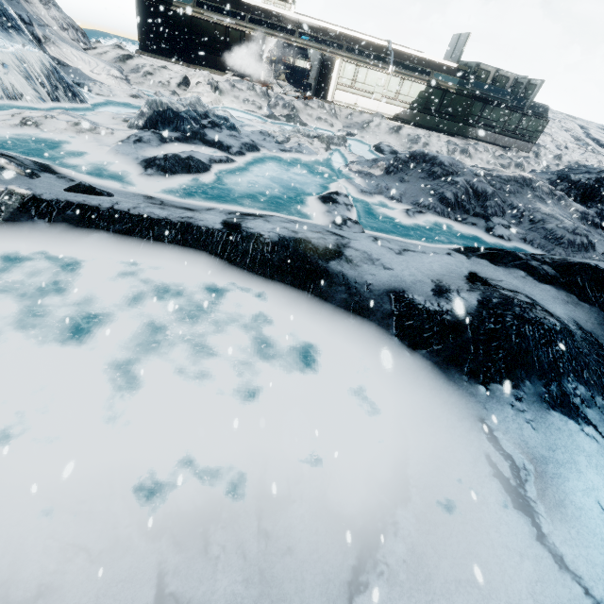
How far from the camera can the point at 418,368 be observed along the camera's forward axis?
487 centimetres

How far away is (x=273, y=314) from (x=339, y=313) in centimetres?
119

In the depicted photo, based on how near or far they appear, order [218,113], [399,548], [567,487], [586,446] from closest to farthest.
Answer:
[399,548]
[567,487]
[586,446]
[218,113]

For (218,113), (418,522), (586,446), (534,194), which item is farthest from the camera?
(218,113)

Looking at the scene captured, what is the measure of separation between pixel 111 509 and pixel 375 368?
144 inches

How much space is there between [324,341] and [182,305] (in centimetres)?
245

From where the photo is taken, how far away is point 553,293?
22.8ft

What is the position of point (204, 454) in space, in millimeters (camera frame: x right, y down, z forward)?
(-1090, 1701, 3371)

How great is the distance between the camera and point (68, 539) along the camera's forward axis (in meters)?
2.59

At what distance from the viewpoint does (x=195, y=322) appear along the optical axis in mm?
4863

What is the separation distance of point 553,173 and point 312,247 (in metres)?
26.2

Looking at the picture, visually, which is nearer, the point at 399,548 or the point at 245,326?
the point at 399,548

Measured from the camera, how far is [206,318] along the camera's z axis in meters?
4.96

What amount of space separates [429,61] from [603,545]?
31529mm

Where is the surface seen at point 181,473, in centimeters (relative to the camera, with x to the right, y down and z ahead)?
(-127, 180, 318)

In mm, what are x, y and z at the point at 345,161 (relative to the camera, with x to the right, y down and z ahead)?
(2165, -6914, 14898)

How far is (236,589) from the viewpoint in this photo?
8.16 feet

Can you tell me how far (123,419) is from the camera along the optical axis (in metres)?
3.50

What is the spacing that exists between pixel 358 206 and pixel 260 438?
910 cm

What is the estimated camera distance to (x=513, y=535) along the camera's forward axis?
326 cm

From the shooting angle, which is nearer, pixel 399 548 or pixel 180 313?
pixel 399 548

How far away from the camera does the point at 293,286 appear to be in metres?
5.71

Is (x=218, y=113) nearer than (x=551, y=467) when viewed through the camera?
No
